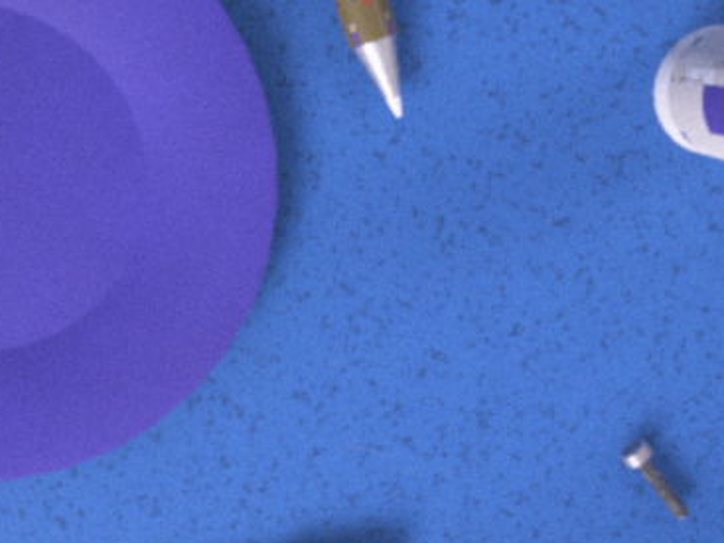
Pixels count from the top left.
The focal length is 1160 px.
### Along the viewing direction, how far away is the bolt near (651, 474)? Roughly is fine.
0.46 meters

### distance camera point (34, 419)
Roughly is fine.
0.43 meters

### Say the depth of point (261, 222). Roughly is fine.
0.42 meters

